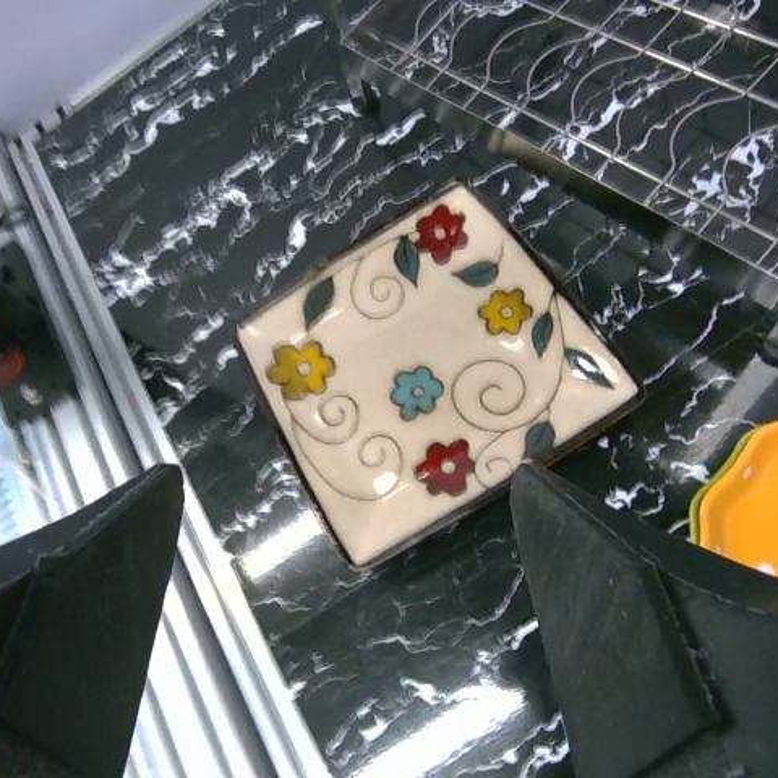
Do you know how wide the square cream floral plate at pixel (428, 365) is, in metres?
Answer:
0.204 meters, roughly.
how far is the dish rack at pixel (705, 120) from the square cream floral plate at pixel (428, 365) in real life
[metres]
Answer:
About 0.271 meters.
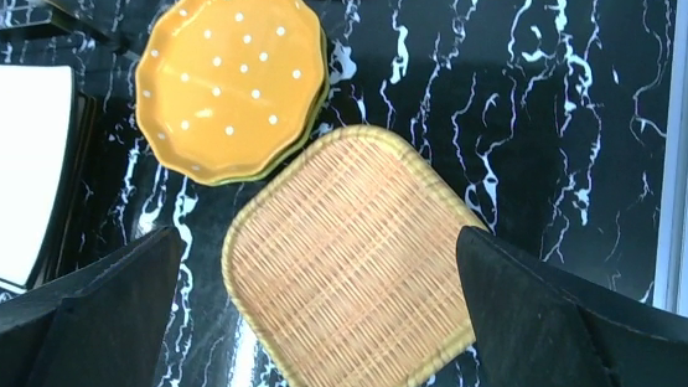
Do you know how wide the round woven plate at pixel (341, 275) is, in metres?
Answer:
0.198 meters, roughly.
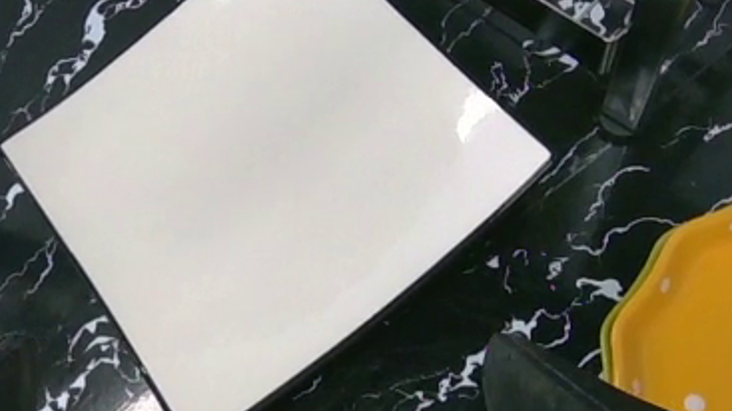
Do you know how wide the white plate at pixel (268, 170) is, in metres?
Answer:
0.208 meters, roughly.
